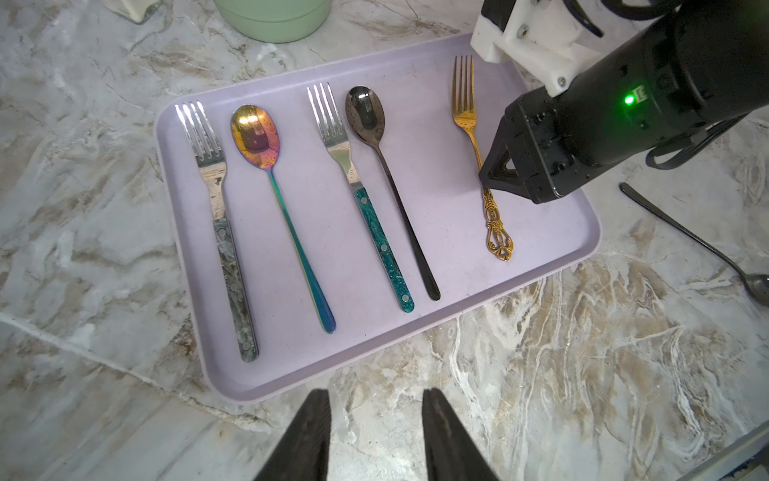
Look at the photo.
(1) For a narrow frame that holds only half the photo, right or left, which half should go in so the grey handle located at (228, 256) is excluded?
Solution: Right
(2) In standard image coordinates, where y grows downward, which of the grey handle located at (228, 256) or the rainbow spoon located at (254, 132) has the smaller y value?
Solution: The rainbow spoon
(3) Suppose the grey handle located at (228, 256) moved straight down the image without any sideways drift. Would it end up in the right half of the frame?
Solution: No
